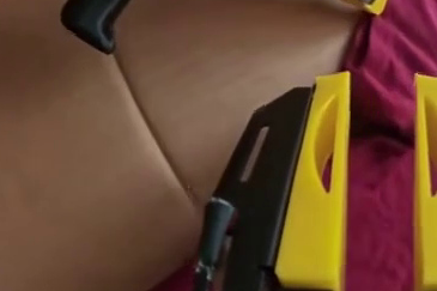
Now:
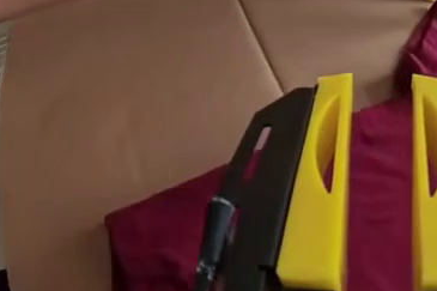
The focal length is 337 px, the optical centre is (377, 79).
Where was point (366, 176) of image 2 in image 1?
hidden
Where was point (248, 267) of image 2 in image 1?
on the gripper
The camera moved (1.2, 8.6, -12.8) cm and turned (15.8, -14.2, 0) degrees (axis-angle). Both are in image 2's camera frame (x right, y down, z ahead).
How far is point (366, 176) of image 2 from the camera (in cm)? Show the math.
Same point in image 1: hidden, so can't triangulate
Depth: about 27.1 cm
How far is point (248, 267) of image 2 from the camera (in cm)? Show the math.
Same point in image 1: it moves with the camera, so can't triangulate
Depth: about 5.9 cm
